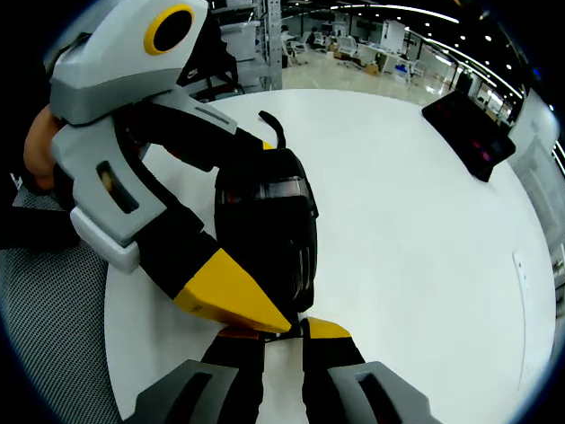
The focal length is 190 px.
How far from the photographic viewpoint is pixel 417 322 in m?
0.108

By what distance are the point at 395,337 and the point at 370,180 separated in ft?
0.504

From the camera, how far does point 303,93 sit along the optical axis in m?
0.325

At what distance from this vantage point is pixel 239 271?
0.071 metres

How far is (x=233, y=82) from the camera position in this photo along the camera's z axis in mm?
675

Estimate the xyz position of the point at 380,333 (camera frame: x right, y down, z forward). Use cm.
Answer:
(7.4, 9.0, 10.8)

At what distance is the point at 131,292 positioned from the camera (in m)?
0.126

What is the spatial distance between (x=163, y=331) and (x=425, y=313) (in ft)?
0.726

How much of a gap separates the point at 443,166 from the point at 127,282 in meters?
0.425

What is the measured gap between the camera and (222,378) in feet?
0.148

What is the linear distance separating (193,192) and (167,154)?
0.369 feet

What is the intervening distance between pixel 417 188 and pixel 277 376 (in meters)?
0.232

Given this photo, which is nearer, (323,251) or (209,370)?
(209,370)

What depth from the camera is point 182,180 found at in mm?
207

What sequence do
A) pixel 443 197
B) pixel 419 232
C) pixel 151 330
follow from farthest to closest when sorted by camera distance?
1. pixel 443 197
2. pixel 419 232
3. pixel 151 330

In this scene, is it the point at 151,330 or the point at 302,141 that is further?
the point at 302,141

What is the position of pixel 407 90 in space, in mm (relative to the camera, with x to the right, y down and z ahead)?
(2130, -2159, 2263)

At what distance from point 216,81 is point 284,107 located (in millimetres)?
631

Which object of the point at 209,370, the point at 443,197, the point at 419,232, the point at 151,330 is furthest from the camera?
the point at 443,197

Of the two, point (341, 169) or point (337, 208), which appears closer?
point (337, 208)

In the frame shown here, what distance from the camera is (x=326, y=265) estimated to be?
0.461 feet

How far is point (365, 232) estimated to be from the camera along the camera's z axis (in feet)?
0.505

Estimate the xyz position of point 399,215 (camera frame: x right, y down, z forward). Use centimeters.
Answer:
(11.4, 0.1, 16.2)
